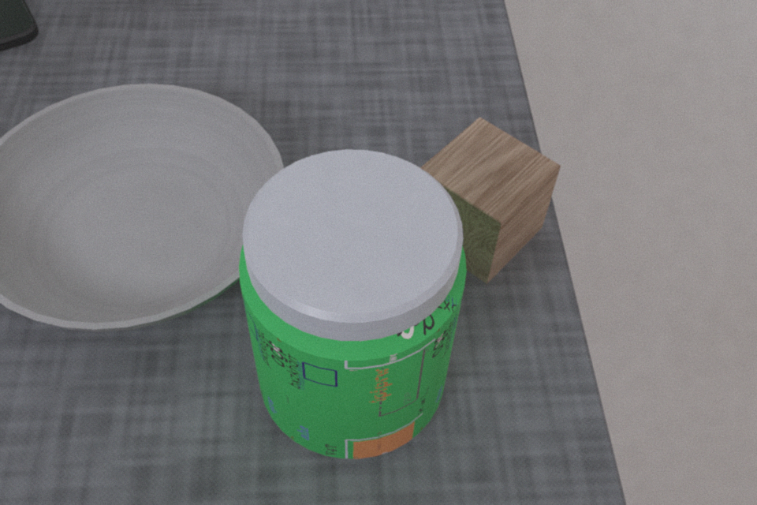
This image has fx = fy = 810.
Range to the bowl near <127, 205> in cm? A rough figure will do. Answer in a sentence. The bowl near <127, 205> lies at roughly 40 centimetres from the camera.
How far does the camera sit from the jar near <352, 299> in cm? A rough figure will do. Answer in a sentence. Relative to the camera, the jar near <352, 299> sits at a depth of 25 centimetres.
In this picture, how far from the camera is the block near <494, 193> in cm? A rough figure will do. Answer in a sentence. In camera coordinates, the block near <494, 193> has a depth of 36 centimetres.
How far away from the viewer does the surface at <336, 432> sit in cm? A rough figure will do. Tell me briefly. The depth at the surface at <336, 432> is 31 centimetres.
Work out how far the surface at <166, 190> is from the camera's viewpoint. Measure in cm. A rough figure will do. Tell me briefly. The surface at <166, 190> sits 41 centimetres from the camera.
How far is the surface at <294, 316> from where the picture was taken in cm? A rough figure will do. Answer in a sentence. Measured from the camera, the surface at <294, 316> is 25 centimetres away.
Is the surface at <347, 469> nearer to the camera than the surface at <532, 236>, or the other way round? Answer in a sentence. From the camera's viewpoint, the closer of the surface at <532, 236> and the surface at <347, 469> is the surface at <347, 469>.
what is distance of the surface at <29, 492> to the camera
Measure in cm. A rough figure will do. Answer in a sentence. The camera sees the surface at <29, 492> at a depth of 32 centimetres.
